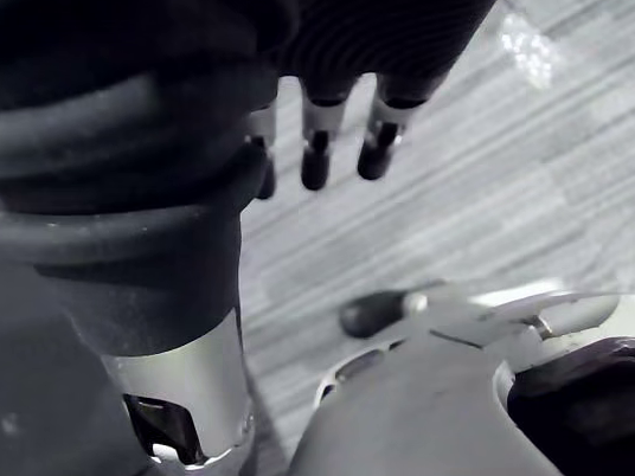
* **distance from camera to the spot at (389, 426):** 9 centimeters
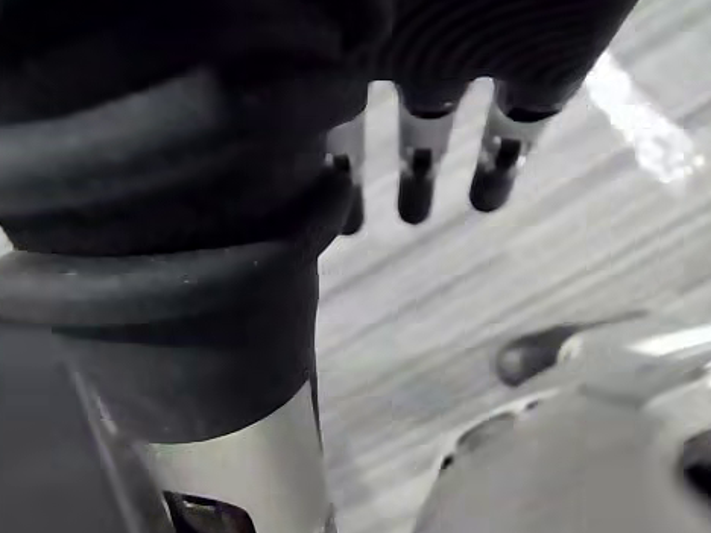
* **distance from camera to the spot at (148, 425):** 6 centimeters
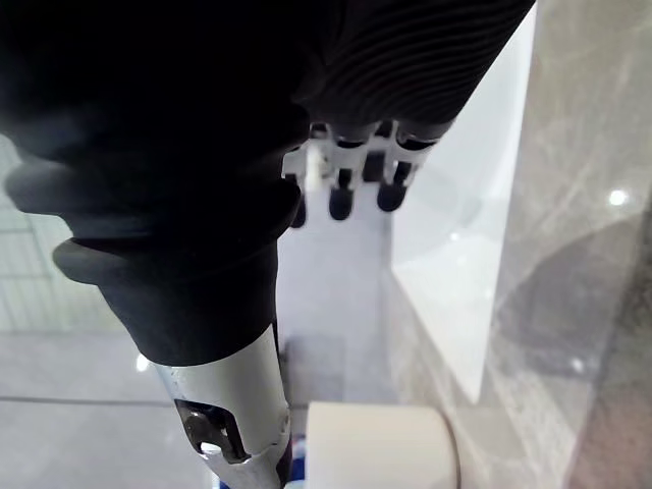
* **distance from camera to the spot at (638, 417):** 11 centimeters
